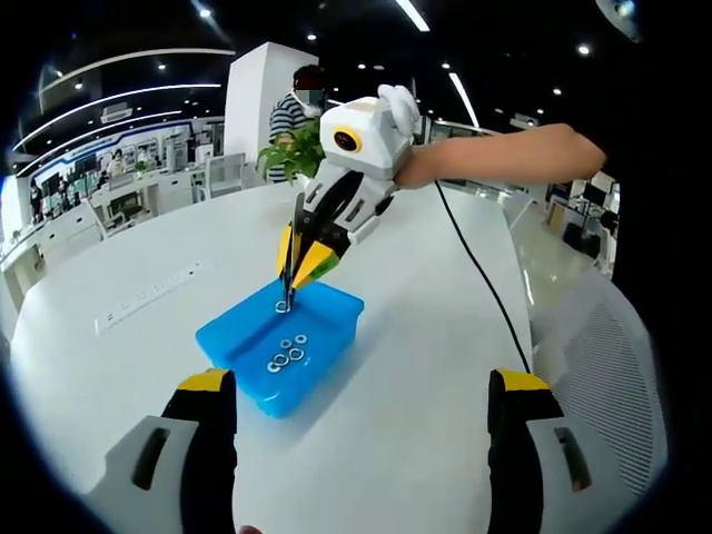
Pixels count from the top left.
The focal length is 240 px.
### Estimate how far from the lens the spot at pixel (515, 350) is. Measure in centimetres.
27.8cm

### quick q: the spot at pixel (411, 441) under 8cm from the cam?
no

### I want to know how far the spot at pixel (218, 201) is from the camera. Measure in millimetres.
834mm

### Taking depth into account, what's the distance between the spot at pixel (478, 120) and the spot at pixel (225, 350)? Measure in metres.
6.376m

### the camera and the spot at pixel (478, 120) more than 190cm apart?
yes

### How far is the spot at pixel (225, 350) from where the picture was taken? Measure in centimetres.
23.3cm

